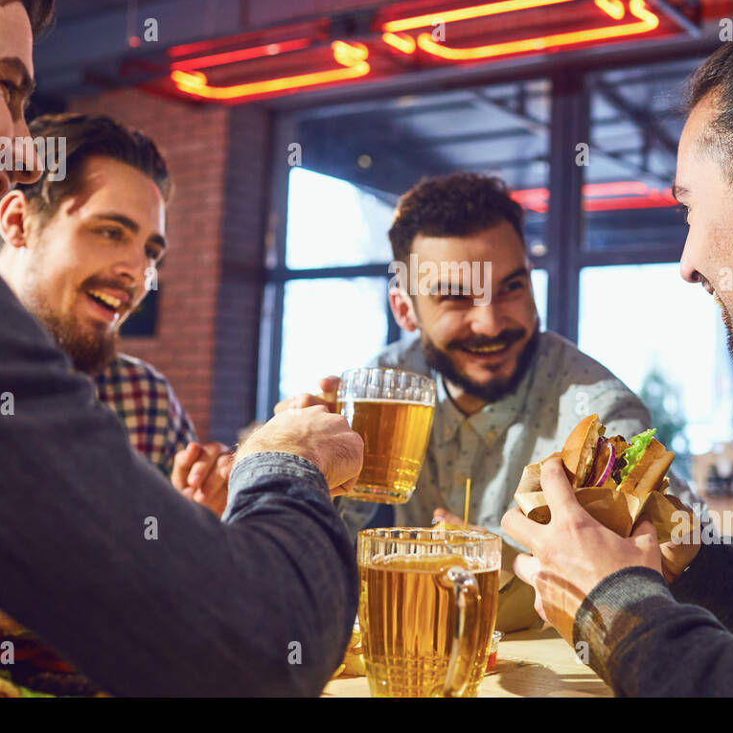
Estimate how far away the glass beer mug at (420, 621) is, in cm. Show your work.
Edge pixels: (428, 527), (428, 697)
Actual span ≈ 18.0 cm
Span in pixels = 697 − 527 = 170 px
Focal length ≈ 900 px
Depth = focal length × actual span / span in pixels = 900 × 18.0 / 170 = 95.3 cm
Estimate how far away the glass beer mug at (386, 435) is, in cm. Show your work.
Edge pixels: (386, 367), (386, 504)
Actual span ≈ 19.8 cm
Span in pixels = 504 − 367 = 137 px
Depth = focal length × actual span / span in pixels = 900 × 19.8 / 137 = 130.1 cm
